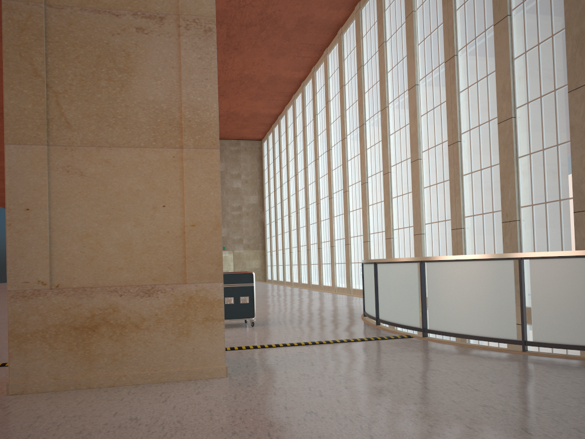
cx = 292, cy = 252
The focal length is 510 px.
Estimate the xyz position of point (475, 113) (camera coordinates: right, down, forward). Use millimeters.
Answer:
(7022, -5352, 19449)

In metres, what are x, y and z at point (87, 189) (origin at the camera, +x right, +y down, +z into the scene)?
(-3.00, -0.93, 7.41)

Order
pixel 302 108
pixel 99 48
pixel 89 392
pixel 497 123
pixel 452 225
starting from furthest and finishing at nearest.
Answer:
pixel 302 108 > pixel 452 225 > pixel 497 123 > pixel 99 48 > pixel 89 392

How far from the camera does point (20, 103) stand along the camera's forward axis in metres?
7.21

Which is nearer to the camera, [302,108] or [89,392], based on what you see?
[89,392]

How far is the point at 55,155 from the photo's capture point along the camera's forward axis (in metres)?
7.32

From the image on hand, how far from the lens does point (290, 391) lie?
675 centimetres

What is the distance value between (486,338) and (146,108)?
7.22m

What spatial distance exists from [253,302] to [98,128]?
7.57m

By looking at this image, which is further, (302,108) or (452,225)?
(302,108)

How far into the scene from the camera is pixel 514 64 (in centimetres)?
1713

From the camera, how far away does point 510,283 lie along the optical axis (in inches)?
360

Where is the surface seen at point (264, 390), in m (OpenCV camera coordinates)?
(-0.38, 1.86, 6.86)

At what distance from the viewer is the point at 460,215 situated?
20.4 metres

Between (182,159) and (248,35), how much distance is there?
29664mm

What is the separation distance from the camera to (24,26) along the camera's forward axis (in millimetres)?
7253

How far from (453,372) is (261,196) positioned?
2220 inches

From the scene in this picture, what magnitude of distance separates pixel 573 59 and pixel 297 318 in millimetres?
11049

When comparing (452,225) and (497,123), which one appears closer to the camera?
(497,123)

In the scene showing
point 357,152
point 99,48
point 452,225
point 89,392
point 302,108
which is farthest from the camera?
point 302,108

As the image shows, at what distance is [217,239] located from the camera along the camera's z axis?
779 cm

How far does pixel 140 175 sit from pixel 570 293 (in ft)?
23.6

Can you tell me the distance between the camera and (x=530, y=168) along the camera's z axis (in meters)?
16.5
